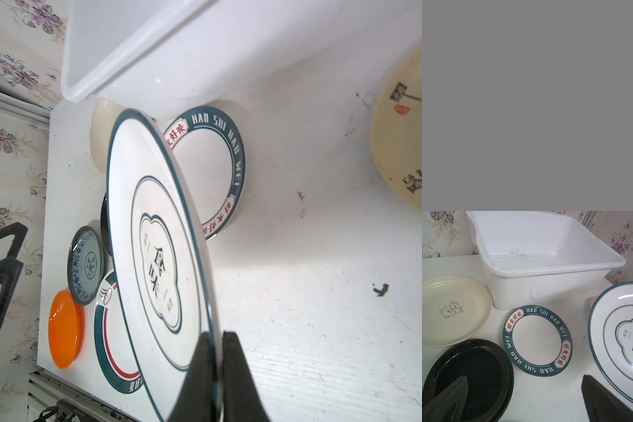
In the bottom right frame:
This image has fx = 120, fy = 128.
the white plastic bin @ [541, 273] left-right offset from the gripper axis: 3.6 cm to the right.
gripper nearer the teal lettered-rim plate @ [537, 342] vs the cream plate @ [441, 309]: The teal lettered-rim plate.
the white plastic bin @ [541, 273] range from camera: 24.0 cm.
